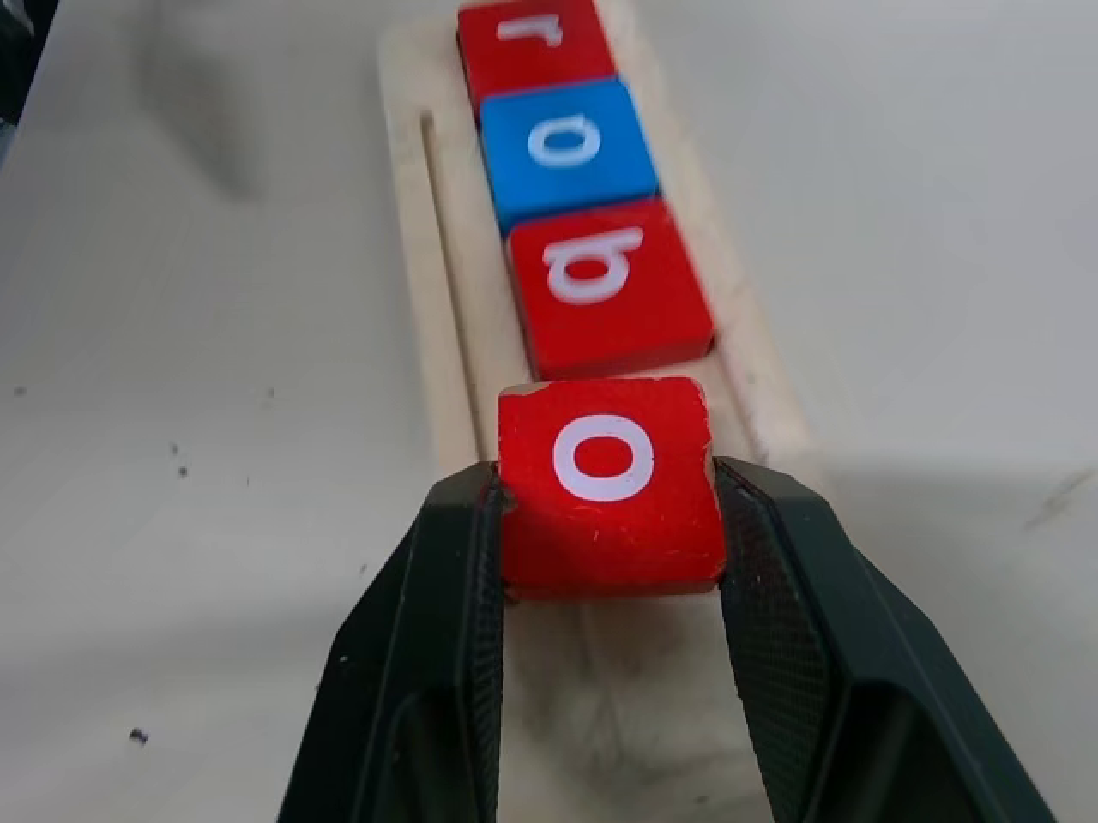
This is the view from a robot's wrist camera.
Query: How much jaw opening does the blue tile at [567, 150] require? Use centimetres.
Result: 3.1
